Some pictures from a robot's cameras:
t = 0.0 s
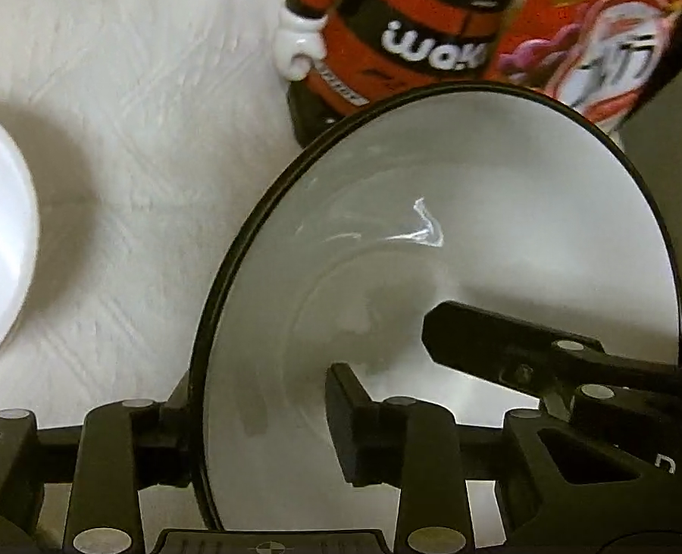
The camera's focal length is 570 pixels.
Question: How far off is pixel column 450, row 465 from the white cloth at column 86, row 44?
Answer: Taking depth into account, the white cloth at column 86, row 44 and pixel column 450, row 465 are 30.1 centimetres apart.

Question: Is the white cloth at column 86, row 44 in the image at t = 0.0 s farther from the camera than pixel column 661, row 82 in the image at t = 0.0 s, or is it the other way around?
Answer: Between the white cloth at column 86, row 44 in the image at t = 0.0 s and pixel column 661, row 82 in the image at t = 0.0 s, the greater distance from the camera belongs to pixel column 661, row 82 in the image at t = 0.0 s.

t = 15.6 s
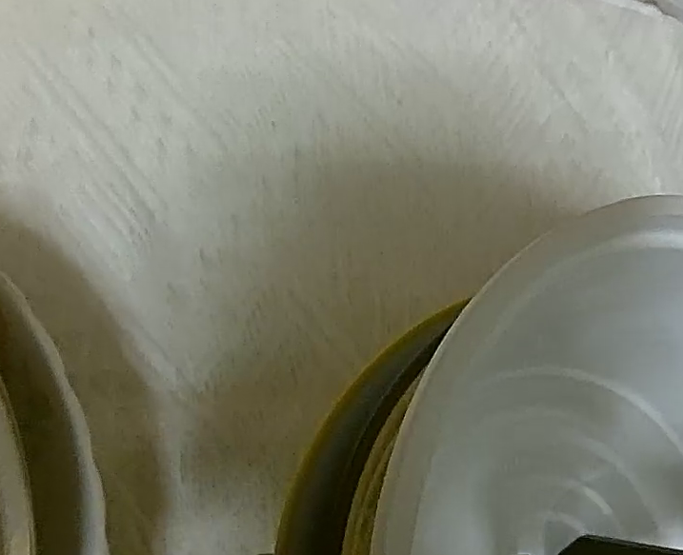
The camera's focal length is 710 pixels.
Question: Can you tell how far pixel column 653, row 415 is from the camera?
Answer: From the lens, pixel column 653, row 415 is about 16.1 centimetres away.

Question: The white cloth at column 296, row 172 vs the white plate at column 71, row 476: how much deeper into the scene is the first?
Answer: The camera's distance to the white cloth at column 296, row 172 is greater than its distance to the white plate at column 71, row 476 by 9.4 centimetres.

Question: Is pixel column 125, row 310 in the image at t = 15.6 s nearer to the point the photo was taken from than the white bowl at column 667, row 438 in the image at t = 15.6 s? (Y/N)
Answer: N

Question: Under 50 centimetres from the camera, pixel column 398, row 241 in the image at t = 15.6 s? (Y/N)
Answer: Y

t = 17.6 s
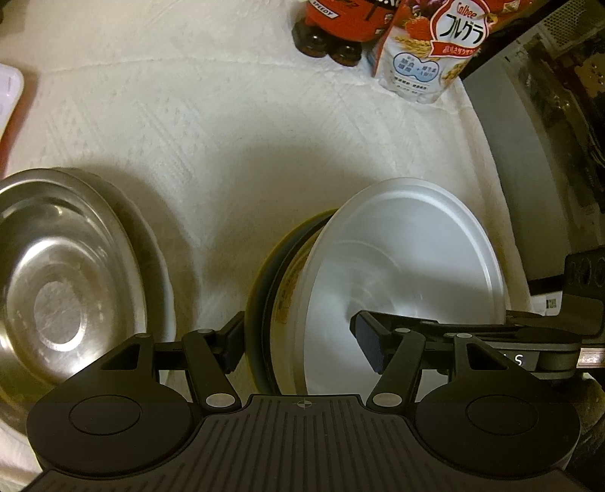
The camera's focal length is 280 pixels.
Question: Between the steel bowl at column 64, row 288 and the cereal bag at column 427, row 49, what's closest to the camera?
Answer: Looking at the steel bowl at column 64, row 288 and the cereal bag at column 427, row 49, the camera sits closer to the steel bowl.

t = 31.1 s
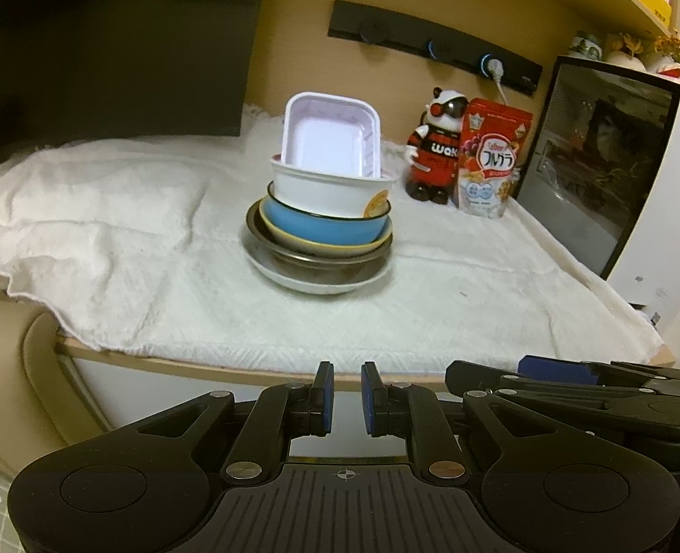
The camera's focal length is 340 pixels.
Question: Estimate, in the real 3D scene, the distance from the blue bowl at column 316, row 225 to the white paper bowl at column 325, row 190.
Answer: The distance of the blue bowl at column 316, row 225 from the white paper bowl at column 325, row 190 is about 3.6 centimetres.

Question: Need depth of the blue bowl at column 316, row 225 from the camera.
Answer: The distance from the camera to the blue bowl at column 316, row 225 is 34.9 centimetres.

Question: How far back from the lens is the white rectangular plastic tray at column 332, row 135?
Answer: From the lens, the white rectangular plastic tray at column 332, row 135 is about 41.5 centimetres away.

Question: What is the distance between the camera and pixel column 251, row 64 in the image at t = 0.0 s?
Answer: The camera sees pixel column 251, row 64 in the image at t = 0.0 s at a depth of 34.9 centimetres.

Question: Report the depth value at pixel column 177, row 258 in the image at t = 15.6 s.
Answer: The camera is separated from pixel column 177, row 258 in the image at t = 15.6 s by 22.5 centimetres.

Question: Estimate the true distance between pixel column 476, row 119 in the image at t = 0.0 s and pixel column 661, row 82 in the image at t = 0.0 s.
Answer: Pixel column 476, row 119 in the image at t = 0.0 s and pixel column 661, row 82 in the image at t = 0.0 s sit about 34.2 centimetres from each other.

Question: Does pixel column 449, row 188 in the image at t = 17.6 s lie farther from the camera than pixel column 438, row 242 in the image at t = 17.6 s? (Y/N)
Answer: Y

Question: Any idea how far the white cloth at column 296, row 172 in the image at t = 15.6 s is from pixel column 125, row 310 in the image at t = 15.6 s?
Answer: The straight-line distance between the white cloth at column 296, row 172 in the image at t = 15.6 s and pixel column 125, row 310 in the image at t = 15.6 s is 7.4 centimetres.

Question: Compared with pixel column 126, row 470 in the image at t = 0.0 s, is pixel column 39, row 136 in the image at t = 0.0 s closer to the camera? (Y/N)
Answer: N

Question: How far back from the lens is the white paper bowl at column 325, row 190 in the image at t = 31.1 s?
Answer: In camera coordinates, the white paper bowl at column 325, row 190 in the image at t = 31.1 s has a depth of 34.0 centimetres.

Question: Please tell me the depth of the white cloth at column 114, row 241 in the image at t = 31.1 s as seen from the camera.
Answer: The estimated depth of the white cloth at column 114, row 241 in the image at t = 31.1 s from the camera is 38.3 centimetres.

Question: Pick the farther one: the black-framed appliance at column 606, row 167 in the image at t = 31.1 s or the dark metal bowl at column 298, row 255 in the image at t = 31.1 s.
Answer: Between the dark metal bowl at column 298, row 255 in the image at t = 31.1 s and the black-framed appliance at column 606, row 167 in the image at t = 31.1 s, the one that lies farther from the camera is the black-framed appliance.

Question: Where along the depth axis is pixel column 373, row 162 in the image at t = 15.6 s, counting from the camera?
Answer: Pixel column 373, row 162 in the image at t = 15.6 s has a depth from the camera of 25.6 centimetres.

